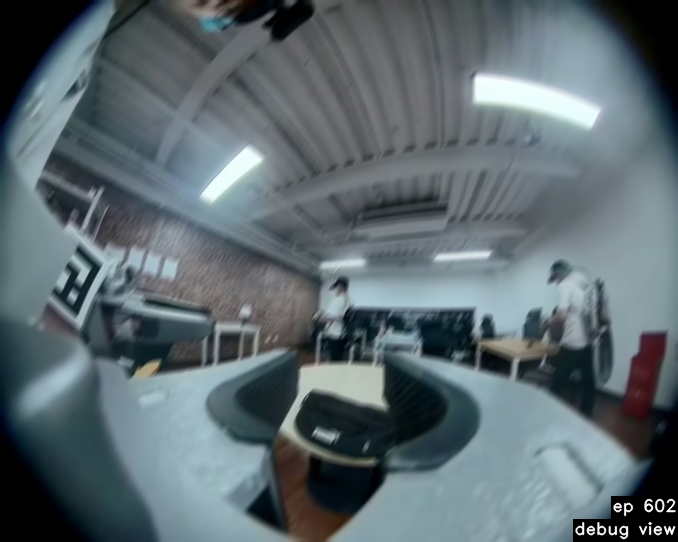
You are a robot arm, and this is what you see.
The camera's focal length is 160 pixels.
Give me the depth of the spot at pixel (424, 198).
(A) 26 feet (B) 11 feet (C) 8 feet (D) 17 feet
(C) 8 feet
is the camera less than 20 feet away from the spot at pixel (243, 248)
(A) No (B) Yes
(B) Yes
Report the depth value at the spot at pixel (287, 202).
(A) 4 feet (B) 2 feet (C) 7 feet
(C) 7 feet
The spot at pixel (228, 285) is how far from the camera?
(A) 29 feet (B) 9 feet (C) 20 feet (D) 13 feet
(B) 9 feet
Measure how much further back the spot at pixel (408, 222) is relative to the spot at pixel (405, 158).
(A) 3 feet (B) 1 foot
(A) 3 feet
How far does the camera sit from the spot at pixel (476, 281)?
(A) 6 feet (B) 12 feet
(B) 12 feet
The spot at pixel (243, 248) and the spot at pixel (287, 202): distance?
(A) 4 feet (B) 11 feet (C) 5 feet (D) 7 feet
(C) 5 feet
